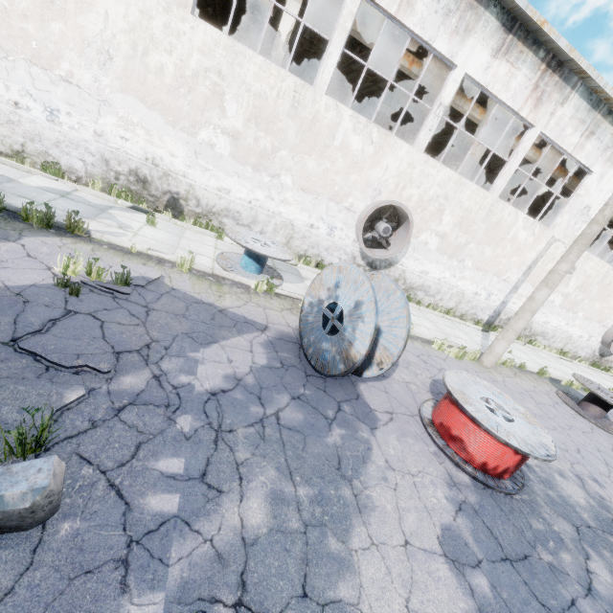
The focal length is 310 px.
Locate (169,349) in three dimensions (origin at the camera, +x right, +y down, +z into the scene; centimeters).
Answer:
(-210, 65, 468)

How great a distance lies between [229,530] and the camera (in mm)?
2881

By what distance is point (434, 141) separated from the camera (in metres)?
27.2

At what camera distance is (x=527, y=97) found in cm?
1098

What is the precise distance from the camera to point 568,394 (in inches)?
459

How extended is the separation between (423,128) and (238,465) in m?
12.0

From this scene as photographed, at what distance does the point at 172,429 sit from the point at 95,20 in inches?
412

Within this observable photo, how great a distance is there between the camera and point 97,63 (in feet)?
26.9

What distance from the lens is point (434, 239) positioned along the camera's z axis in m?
13.0

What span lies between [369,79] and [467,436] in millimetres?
23480

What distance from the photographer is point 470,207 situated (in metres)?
12.6

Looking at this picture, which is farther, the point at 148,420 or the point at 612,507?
the point at 612,507

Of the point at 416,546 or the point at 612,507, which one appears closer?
the point at 416,546

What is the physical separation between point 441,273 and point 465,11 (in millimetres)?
8861

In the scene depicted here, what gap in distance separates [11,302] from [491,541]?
721cm

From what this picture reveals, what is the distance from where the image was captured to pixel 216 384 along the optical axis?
4.45m

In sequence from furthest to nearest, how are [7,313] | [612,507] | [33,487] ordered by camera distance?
[612,507], [7,313], [33,487]

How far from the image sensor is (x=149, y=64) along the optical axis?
27.7 feet

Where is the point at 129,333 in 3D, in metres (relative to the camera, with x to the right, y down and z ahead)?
(-2.66, 0.41, 4.62)

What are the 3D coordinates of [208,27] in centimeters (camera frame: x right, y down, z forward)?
(-267, -759, 833)

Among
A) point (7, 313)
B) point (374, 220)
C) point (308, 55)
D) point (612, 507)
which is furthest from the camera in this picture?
point (308, 55)

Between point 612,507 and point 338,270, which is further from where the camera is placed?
point 612,507

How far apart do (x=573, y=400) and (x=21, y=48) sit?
19955mm
